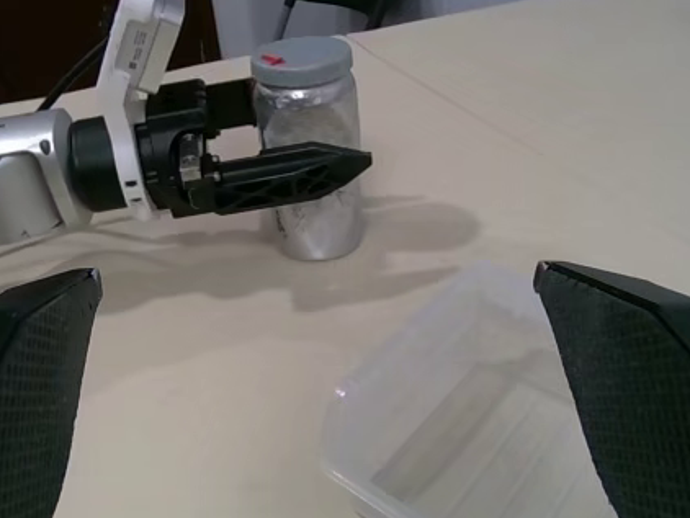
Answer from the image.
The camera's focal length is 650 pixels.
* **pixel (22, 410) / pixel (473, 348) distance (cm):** 26.6
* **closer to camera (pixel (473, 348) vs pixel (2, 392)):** pixel (2, 392)
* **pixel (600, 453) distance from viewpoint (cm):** 9.1
